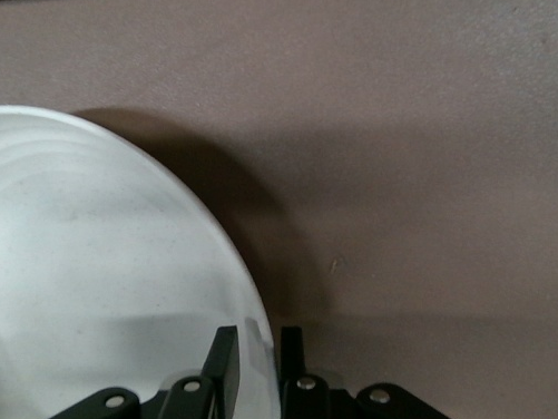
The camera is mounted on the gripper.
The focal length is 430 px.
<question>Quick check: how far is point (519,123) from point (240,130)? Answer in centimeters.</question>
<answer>Roughly 9.2 centimeters</answer>
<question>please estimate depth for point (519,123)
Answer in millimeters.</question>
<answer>Roughly 130 millimeters</answer>
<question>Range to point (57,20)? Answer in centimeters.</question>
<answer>Roughly 16.7 centimeters</answer>
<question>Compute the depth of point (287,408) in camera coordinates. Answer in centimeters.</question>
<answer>Roughly 10.7 centimeters</answer>
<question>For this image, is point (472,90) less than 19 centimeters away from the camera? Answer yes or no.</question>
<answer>Yes</answer>
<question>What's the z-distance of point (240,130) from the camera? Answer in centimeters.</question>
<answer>Roughly 15.6 centimeters</answer>
